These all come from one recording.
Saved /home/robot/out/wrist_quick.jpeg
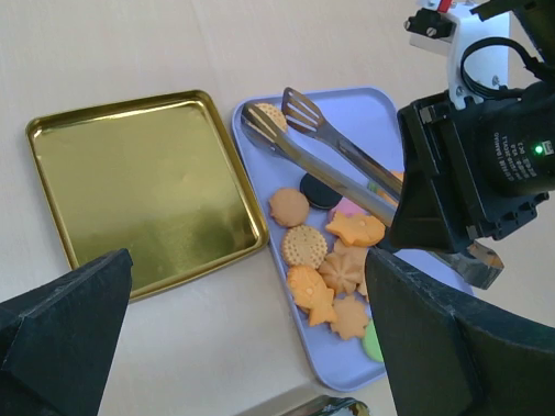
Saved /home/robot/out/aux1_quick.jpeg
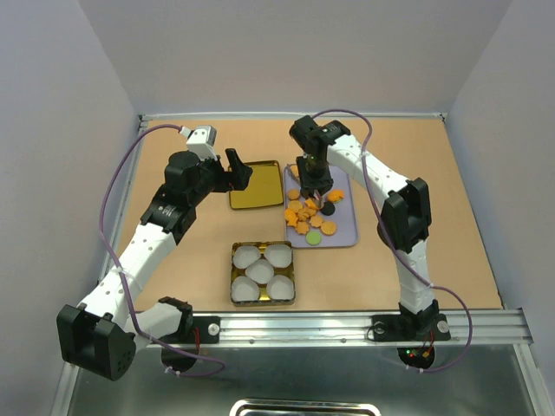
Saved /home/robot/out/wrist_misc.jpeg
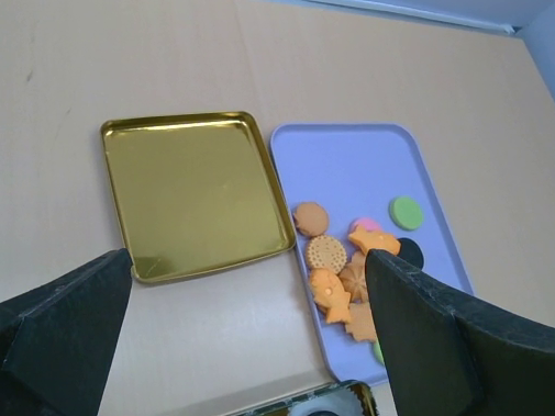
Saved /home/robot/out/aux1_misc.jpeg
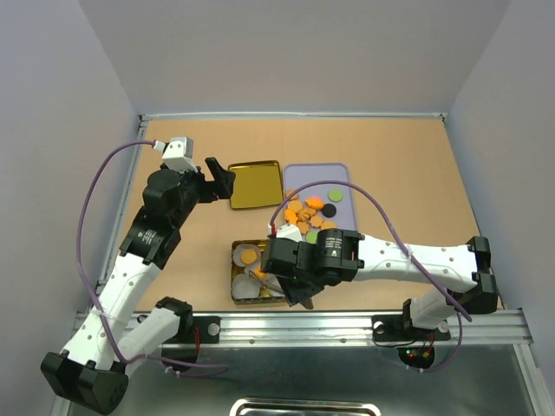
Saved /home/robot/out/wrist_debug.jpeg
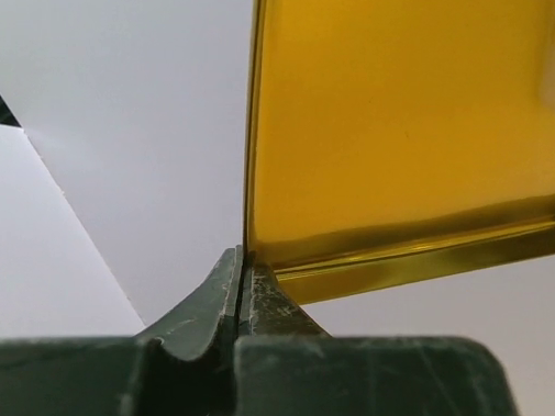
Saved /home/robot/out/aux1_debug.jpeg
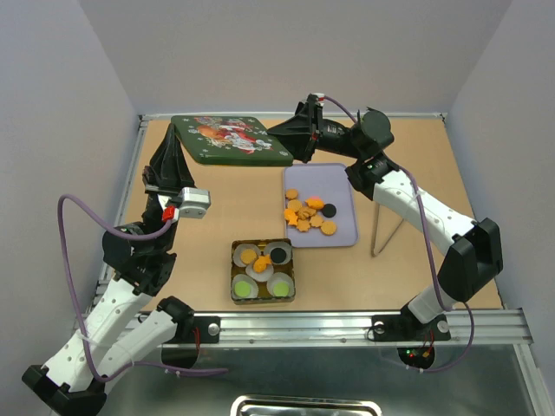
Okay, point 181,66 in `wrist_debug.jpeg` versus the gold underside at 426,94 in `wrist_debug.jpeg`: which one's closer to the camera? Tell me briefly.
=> Going with the gold underside at 426,94 in `wrist_debug.jpeg`.
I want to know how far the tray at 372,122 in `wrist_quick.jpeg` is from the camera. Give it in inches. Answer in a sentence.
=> It's roughly 20.5 inches from the lens.
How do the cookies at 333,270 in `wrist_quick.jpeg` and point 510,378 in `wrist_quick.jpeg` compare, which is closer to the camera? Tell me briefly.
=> point 510,378 in `wrist_quick.jpeg`
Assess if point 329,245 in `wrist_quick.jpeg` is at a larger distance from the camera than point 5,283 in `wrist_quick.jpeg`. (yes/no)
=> Yes.
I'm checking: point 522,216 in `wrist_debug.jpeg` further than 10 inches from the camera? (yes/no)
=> No.
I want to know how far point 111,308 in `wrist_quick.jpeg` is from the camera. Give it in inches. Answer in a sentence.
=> I'd estimate 5.1 inches.
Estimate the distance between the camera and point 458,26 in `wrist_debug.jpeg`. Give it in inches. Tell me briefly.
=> Approximately 5.7 inches.
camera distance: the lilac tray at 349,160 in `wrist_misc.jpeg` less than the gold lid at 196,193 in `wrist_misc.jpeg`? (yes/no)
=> No.
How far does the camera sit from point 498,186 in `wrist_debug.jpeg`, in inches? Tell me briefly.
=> Roughly 7.1 inches from the viewpoint.
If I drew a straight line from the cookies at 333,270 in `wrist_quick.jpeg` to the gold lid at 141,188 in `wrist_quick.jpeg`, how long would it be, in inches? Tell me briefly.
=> approx 7.6 inches
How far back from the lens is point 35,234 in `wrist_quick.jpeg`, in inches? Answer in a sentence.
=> That's 13.4 inches.
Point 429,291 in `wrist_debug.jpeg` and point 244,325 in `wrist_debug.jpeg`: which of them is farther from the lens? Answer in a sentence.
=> I think point 429,291 in `wrist_debug.jpeg`.
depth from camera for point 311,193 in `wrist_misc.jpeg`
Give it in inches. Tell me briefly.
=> Roughly 19.9 inches from the viewpoint.
